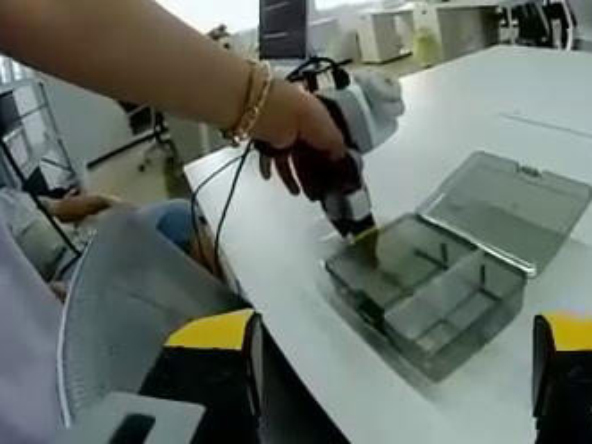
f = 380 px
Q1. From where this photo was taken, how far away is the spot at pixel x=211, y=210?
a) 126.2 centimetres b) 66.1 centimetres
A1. b

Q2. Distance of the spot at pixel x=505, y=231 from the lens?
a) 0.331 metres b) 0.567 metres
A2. a

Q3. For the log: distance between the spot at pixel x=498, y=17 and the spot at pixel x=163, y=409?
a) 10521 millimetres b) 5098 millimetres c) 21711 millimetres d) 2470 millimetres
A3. b

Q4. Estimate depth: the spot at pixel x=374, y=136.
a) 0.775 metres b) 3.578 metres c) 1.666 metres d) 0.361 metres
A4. d

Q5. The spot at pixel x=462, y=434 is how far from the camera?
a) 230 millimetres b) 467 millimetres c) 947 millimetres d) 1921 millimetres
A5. a

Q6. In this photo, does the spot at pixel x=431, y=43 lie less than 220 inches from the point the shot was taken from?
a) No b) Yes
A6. b

